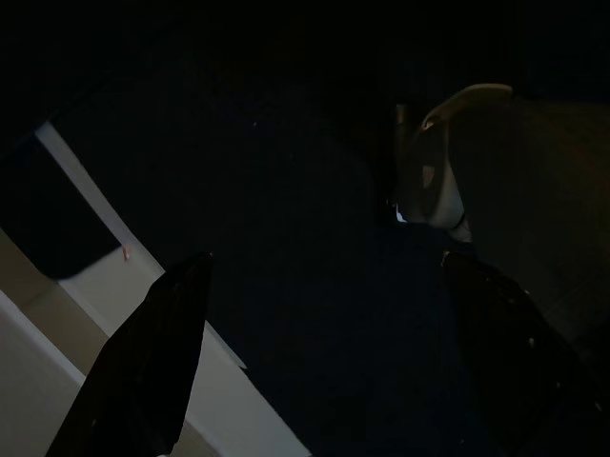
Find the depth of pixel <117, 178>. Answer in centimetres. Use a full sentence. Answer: The depth of pixel <117, 178> is 56.5 centimetres.
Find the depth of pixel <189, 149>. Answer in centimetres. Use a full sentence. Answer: The depth of pixel <189, 149> is 56.3 centimetres.
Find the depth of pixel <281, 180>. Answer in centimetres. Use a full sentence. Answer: The depth of pixel <281, 180> is 58.3 centimetres.
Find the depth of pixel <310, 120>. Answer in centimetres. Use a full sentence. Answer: The depth of pixel <310, 120> is 55.8 centimetres.
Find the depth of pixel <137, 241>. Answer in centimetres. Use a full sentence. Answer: The depth of pixel <137, 241> is 59.1 centimetres.
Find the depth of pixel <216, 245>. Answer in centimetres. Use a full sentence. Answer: The depth of pixel <216, 245> is 60.6 centimetres.
